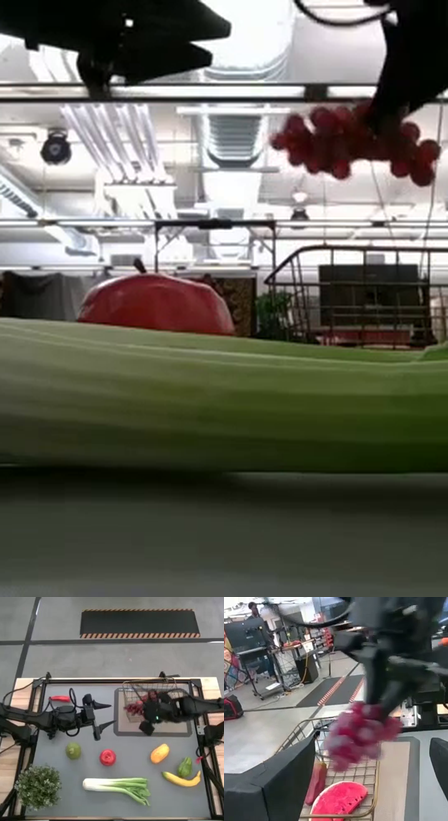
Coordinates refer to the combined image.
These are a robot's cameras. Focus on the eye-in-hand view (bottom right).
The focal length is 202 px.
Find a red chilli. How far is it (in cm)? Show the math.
Location: (317, 781)
Edge pixels: (312, 804), (322, 761)
Size in the image = √((322 − 312)² + (804 − 761)²) = 44 px
Physical size ≈ 10.1 cm
Depth = focal length × physical size ÷ size in the image = 202 × 10.1 ÷ 44 = 46.4 cm
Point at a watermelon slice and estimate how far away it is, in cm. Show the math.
Location: (340, 799)
Edge pixels: (317, 798), (365, 798)
Size in the image = 365 − 317 = 48 px
Physical size ≈ 9.6 cm
Depth = focal length × physical size ÷ size in the image = 202 × 9.6 ÷ 48 = 40.4 cm
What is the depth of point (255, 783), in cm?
6.0
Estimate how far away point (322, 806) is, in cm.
38.7
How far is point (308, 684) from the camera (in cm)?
426.0
